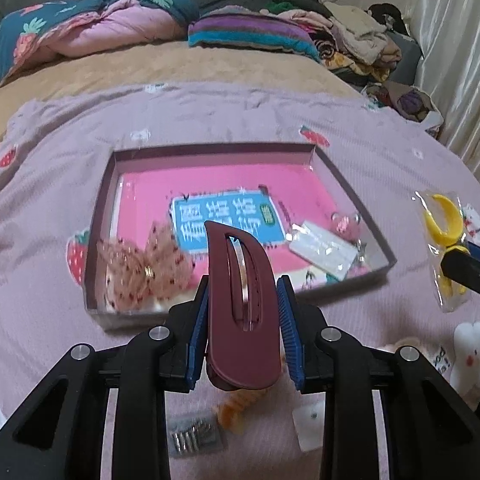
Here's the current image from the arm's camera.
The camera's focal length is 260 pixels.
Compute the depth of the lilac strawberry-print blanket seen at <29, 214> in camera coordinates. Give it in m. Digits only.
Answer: 0.251
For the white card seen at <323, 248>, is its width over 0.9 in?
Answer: yes
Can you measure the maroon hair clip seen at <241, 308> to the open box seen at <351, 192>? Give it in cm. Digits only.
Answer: 27.5
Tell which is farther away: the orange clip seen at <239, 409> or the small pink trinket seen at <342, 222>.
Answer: small pink trinket
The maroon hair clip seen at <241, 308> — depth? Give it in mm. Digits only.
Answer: 104
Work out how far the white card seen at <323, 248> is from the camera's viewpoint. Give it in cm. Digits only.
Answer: 27.8
